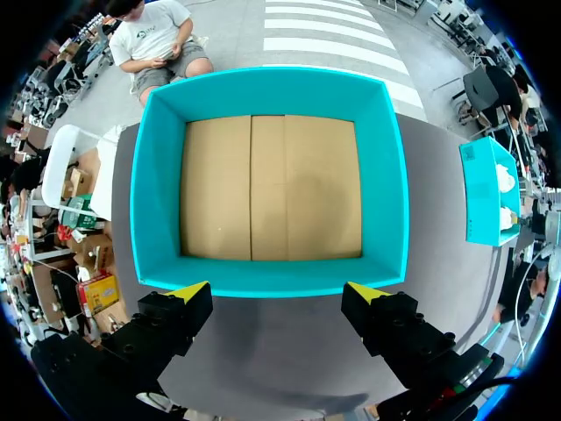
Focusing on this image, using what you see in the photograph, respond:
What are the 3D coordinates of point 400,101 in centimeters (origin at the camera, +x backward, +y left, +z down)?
(-103.9, -97.2, -91.0)

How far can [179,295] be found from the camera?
0.266 feet

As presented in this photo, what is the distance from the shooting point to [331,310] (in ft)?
1.117

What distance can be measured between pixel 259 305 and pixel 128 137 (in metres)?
0.524

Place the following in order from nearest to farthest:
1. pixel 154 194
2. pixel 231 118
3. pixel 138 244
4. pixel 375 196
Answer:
pixel 138 244 → pixel 154 194 → pixel 375 196 → pixel 231 118

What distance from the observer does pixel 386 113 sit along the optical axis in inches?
8.28

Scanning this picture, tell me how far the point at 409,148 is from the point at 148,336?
1.671ft

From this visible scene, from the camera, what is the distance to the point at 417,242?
342 mm

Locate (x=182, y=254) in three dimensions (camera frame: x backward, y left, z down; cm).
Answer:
(-33.3, 19.4, 8.0)

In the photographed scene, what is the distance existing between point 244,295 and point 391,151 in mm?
274

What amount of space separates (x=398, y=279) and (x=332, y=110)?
30.8cm

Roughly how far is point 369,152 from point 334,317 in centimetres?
33.8

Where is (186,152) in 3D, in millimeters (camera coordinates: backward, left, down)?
(-329, 188, -128)

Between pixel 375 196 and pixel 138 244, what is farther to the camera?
pixel 375 196

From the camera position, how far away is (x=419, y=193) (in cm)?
34.1

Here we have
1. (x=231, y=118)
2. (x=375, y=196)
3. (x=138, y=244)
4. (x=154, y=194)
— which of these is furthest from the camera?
(x=231, y=118)

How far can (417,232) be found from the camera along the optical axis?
0.342 meters

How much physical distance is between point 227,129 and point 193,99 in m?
0.096

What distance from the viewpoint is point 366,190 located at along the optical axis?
31.2cm

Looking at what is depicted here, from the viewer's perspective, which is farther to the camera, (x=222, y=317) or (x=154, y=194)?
(x=222, y=317)

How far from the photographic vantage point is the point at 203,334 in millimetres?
338

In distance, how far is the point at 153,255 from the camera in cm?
23.9

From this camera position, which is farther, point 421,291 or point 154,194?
point 421,291
